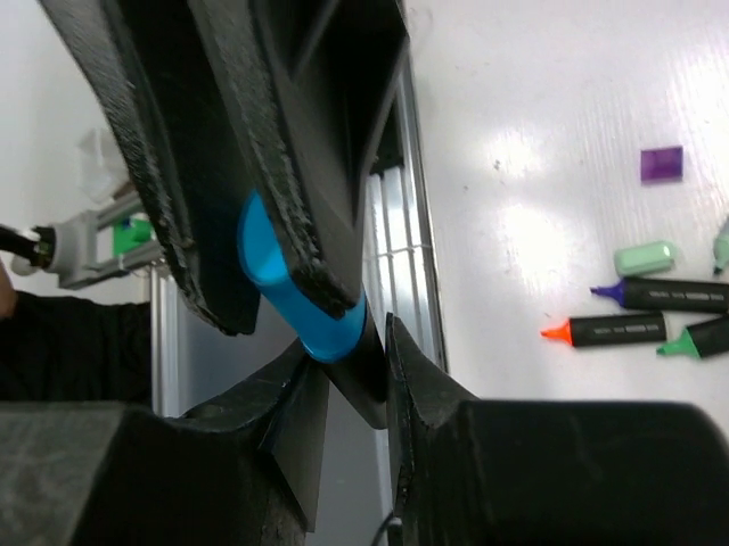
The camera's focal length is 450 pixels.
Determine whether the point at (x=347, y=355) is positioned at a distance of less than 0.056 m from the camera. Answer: No
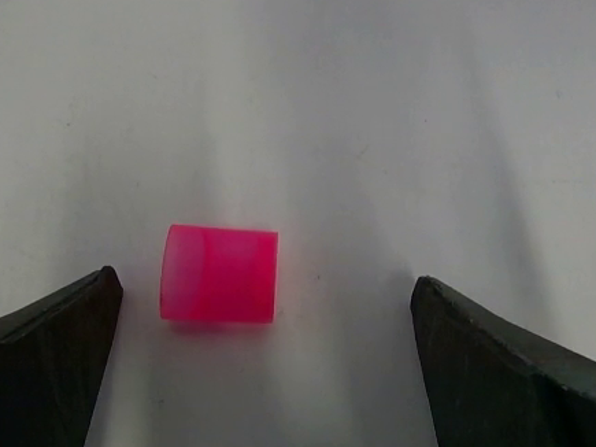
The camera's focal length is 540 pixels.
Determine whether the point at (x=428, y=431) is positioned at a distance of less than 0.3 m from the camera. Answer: Yes
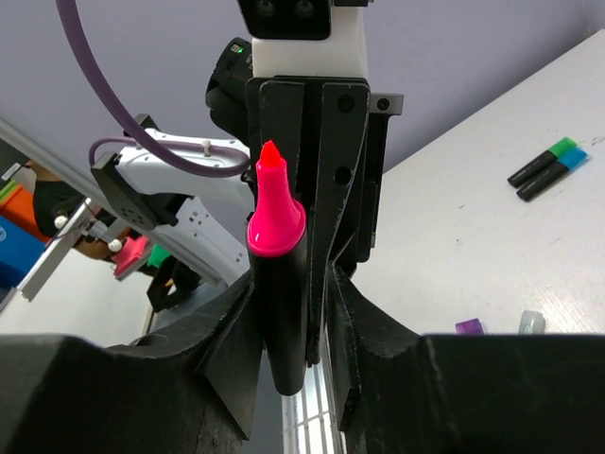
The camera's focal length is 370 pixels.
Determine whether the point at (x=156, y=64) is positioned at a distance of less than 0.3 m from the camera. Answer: No
